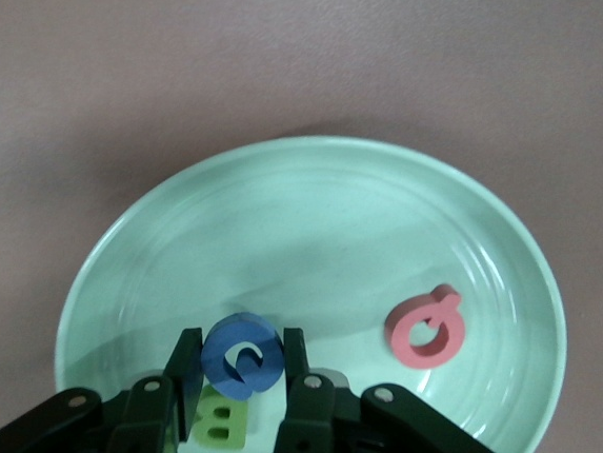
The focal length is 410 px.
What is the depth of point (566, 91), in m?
0.157
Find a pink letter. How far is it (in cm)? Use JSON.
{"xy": [425, 326], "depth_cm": 17.8}
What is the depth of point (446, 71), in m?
0.155
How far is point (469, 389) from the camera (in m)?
0.182
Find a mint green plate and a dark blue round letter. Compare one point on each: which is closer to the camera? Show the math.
Mint green plate: at (329, 233), depth ~ 16.6 cm
Dark blue round letter: at (241, 358), depth ~ 14.5 cm
Comparison: 14.5 < 16.6
Answer: dark blue round letter
